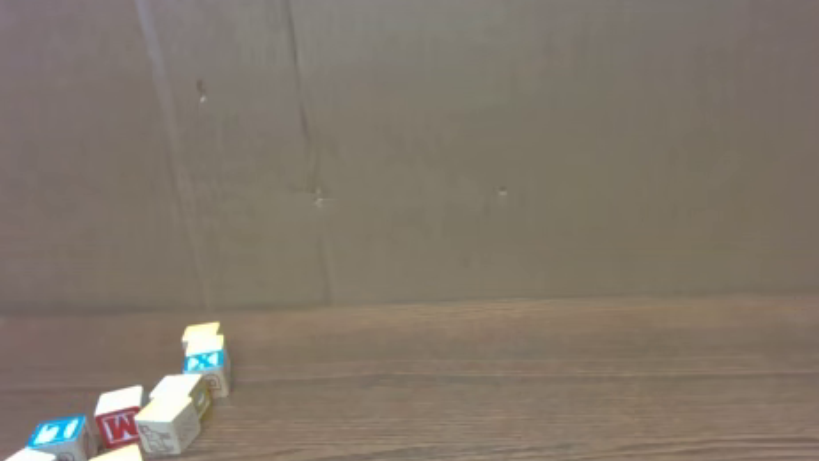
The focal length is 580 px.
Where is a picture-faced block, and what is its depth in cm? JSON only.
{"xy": [61, 437], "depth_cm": 38.9}
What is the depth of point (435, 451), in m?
0.41
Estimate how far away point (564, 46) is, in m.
0.53
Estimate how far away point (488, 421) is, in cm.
43.3
